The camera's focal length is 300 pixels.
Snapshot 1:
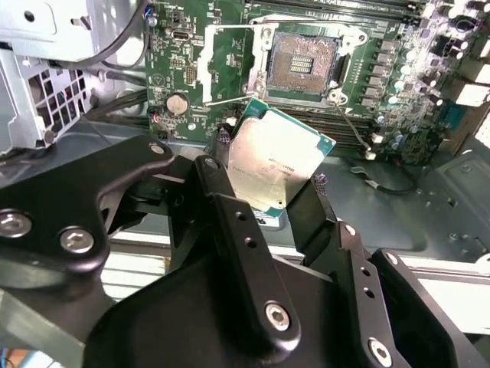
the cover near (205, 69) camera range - 0.280m
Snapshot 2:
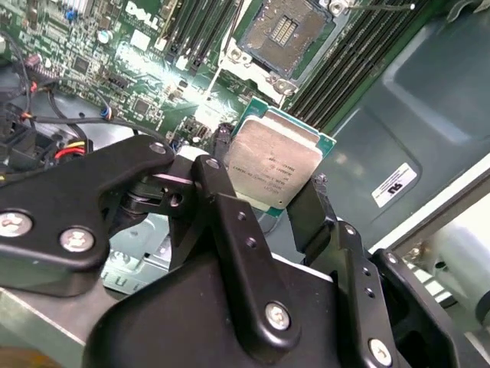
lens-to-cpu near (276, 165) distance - 0.147m
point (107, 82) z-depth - 0.265m
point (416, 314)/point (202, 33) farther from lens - point (202, 33)
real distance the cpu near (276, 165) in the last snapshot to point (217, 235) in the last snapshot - 0.072m
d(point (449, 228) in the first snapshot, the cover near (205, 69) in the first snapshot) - 0.252m
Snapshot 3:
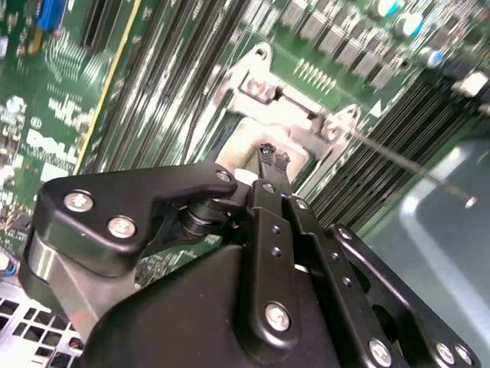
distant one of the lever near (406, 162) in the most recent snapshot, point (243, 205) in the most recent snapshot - the lever near (406, 162) in the most recent snapshot
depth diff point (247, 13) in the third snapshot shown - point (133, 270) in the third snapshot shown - 0.058m
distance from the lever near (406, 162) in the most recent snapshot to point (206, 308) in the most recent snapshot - 0.150m
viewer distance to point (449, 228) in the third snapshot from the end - 0.249m
